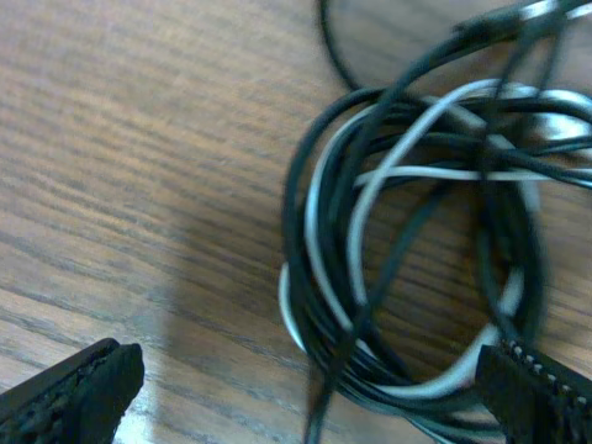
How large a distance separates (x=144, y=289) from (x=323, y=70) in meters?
0.101

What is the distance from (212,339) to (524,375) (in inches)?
3.59

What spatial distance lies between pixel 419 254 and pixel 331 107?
62mm

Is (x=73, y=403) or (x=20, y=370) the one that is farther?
(x=20, y=370)

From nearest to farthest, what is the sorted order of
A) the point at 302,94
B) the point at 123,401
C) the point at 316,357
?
the point at 123,401 < the point at 316,357 < the point at 302,94

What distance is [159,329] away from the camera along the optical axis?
132mm

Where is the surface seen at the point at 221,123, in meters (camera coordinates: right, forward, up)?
(-0.027, 0.145, 0.035)

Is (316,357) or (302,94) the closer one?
(316,357)

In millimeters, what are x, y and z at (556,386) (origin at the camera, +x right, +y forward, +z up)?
(50, 74, -31)

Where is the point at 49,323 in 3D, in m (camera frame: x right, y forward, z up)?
(-0.079, 0.132, -0.033)

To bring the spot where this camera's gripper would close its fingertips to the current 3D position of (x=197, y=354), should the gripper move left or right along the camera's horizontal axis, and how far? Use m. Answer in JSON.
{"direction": "left", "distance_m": 0.035}

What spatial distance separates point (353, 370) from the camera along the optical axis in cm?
12.0

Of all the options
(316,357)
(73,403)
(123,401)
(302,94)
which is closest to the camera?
(73,403)

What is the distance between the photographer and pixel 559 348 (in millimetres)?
137

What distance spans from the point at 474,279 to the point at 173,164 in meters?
0.114

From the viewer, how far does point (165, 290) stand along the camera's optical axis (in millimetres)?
135

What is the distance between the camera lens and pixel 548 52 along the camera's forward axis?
0.512 ft

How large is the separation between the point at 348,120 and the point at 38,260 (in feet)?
0.381

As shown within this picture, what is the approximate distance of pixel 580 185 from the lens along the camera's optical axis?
0.425ft

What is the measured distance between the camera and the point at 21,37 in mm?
148

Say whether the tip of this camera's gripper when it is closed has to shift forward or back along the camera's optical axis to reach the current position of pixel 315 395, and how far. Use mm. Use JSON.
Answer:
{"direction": "forward", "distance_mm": 36}

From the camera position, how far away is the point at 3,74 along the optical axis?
145 mm

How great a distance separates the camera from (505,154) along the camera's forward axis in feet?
0.421

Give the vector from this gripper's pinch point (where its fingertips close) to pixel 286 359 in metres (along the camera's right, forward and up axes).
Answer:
(-0.006, 0.037, -0.012)

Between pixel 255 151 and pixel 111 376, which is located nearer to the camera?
pixel 111 376

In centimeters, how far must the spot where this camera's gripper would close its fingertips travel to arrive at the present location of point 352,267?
3.7
